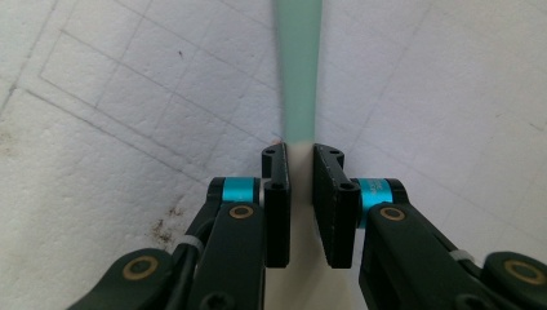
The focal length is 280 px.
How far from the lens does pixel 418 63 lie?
109 millimetres

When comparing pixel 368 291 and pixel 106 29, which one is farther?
pixel 106 29

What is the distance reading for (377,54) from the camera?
109 millimetres

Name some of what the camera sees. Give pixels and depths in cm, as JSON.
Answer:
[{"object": "green spatula", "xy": [297, 71], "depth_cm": 10.8}]

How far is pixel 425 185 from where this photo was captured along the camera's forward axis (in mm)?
112

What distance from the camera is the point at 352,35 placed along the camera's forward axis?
0.11m

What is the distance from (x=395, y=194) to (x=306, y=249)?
0.124ft

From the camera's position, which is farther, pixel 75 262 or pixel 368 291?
pixel 75 262

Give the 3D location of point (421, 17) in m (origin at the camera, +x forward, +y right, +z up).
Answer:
(0.108, 0.058, 0.054)

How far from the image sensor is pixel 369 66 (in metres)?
0.11

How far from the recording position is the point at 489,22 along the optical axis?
0.11m

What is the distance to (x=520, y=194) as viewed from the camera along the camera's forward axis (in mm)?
113

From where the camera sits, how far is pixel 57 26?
10.5 cm

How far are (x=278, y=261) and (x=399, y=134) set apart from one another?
0.229ft

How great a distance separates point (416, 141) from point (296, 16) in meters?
0.07

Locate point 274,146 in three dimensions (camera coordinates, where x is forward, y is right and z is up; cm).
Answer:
(9.9, 0.0, 0.3)
